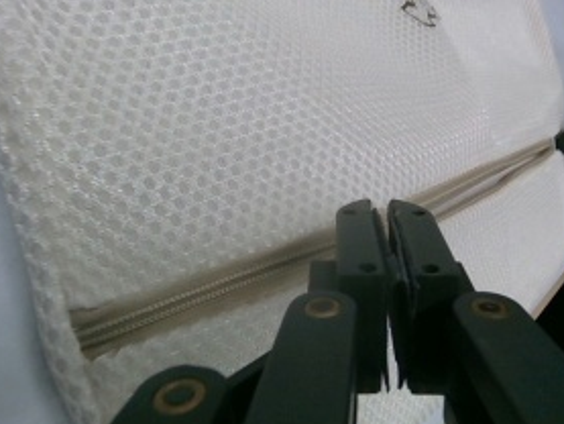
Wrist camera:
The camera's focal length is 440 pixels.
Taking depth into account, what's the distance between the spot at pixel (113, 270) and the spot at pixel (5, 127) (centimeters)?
3.5 cm
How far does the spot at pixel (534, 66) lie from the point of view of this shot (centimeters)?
32.0 cm
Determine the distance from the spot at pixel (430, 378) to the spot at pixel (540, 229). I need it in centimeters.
25.6 cm
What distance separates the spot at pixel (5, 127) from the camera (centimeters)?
9.5 cm
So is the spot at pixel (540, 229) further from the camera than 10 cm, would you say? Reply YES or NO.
YES
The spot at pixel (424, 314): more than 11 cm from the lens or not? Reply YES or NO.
NO
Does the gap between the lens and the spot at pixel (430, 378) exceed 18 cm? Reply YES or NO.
NO
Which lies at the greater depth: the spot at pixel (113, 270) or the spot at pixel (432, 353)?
The spot at pixel (113, 270)
